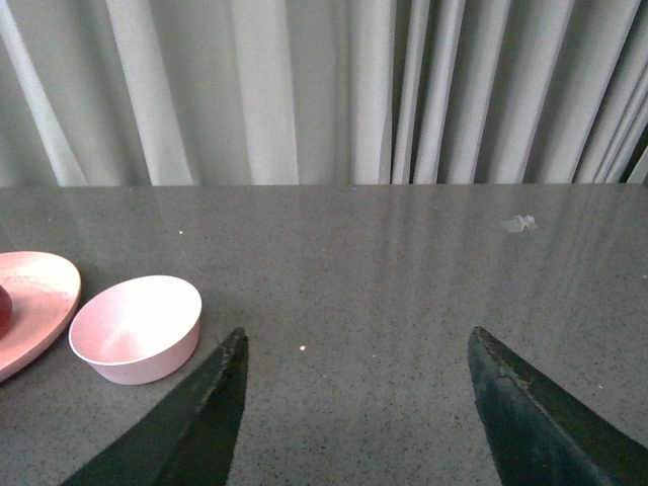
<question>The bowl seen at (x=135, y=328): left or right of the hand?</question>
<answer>Left.</answer>
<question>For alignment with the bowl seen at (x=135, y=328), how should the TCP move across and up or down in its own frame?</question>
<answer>Left by 20.9 cm; down by 21.7 cm.</answer>
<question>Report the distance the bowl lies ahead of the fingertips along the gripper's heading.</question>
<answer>24.9 cm.</answer>
